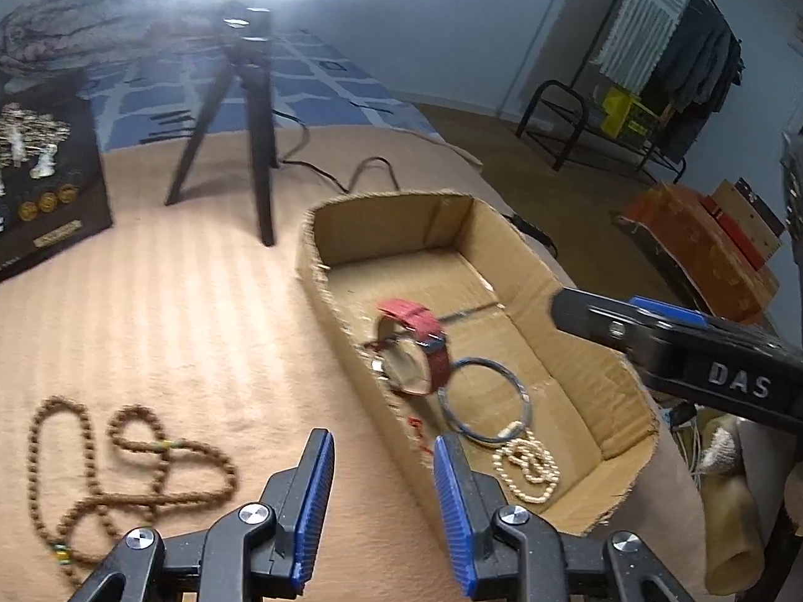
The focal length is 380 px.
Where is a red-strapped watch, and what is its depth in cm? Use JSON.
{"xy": [402, 315], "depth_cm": 21.9}
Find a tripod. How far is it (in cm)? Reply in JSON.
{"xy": [247, 52], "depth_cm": 21.9}
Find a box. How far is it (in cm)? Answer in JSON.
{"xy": [450, 254], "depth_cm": 34.8}
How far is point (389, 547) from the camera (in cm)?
19.6
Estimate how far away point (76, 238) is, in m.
0.254
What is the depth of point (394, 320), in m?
0.224
